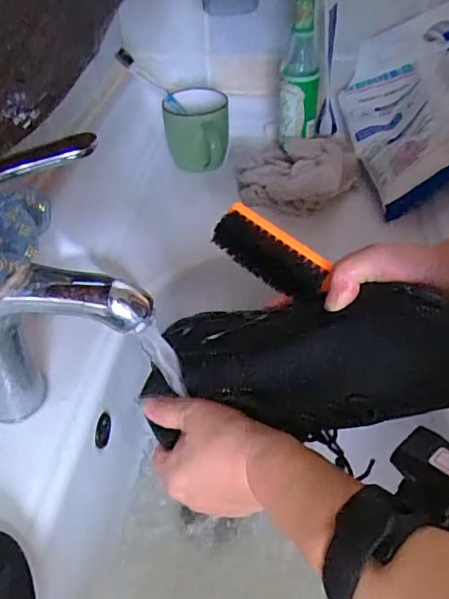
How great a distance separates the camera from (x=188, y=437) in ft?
1.20

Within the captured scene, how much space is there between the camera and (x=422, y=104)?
648 mm

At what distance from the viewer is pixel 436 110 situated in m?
0.62

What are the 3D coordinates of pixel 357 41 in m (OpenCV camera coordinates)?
(0.185, -0.358, 0.726)

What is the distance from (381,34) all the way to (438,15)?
0.245 ft

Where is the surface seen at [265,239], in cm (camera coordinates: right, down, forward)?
(2.9, -4.2, 37.4)

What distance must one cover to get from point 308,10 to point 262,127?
0.21 metres

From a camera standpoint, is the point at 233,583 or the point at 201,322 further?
the point at 233,583

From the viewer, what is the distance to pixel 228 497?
357 mm

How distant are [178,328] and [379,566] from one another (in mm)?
229

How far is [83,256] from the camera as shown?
1.831ft

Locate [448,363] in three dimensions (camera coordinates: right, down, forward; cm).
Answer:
(13.4, 3.8, 31.9)

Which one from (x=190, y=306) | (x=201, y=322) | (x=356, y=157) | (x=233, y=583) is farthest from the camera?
(x=356, y=157)

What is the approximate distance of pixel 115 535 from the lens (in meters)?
0.49

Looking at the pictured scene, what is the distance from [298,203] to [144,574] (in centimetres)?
40.8

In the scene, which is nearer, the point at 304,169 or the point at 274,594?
the point at 274,594

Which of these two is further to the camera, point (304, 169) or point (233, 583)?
point (304, 169)

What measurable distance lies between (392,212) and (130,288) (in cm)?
39.5

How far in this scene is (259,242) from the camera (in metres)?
0.38

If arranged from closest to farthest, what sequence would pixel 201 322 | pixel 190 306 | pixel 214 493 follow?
pixel 214 493 < pixel 201 322 < pixel 190 306

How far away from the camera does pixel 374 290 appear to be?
342mm

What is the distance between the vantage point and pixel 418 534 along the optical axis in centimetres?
25.4

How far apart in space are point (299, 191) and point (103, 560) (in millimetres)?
422
